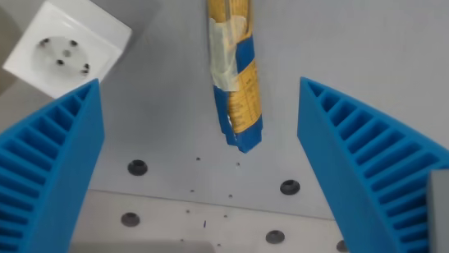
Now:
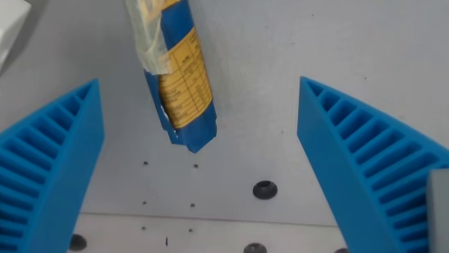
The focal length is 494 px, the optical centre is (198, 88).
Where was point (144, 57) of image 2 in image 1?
[219, 77]
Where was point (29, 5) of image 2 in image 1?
[131, 31]
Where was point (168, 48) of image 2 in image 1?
[238, 72]
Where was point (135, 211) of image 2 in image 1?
[184, 197]
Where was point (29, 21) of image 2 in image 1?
[128, 42]
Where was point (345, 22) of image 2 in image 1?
[369, 62]
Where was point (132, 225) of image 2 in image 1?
[179, 208]
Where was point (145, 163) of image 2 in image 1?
[198, 159]
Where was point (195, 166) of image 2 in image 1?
[238, 164]
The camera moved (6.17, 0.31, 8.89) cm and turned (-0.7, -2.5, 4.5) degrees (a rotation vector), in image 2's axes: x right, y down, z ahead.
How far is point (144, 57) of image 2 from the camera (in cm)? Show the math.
Match in image 1: (219, 77)
Lens distortion: small
Without the rotation = (219, 77) rotated by (0.7, 2.5, -4.5) degrees = (239, 68)
Parallax in x = 239 - 144 = 95 px
Pixels from centre = 239 - 198 = 41 px
Depth = (focal length * move right - pixels from centre * move ahead) / parallax = (494 * 6.17 - 41 * 8.89) / 95 = (3047.98 - 364.49) / 95 = 2683.49 / 95 = 28.2 cm
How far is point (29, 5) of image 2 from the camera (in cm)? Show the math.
Match in image 1: (131, 31)
Lens distortion: small
Without the rotation = (131, 31) rotated by (0.7, 2.5, -4.5) degrees = (148, 30)
Parallax in x = 148 - 29 = 119 px
Pixels from centre = 148 - 198 = -50 px
Depth = (focal length * move right - pixels from centre * move ahead) / parallax = (494 * 6.17 - (-50) * 8.89) / 119 = (3047.98 - (-444.5)) / 119 = 3492.48 / 119 = 29.3 cm
